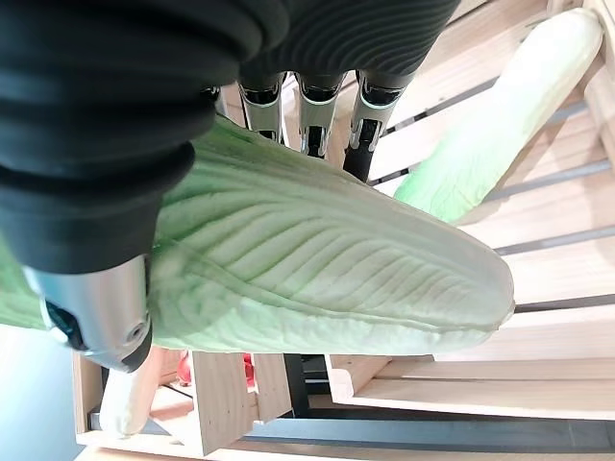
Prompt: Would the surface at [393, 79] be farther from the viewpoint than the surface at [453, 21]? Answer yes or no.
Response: no

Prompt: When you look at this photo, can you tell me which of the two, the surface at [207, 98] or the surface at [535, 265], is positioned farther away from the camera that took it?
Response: surface at [535, 265]

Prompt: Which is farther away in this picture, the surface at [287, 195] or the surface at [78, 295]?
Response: surface at [287, 195]

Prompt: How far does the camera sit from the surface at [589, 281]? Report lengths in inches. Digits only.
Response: 15.2

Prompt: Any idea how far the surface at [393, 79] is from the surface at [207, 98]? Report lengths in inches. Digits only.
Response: 2.9

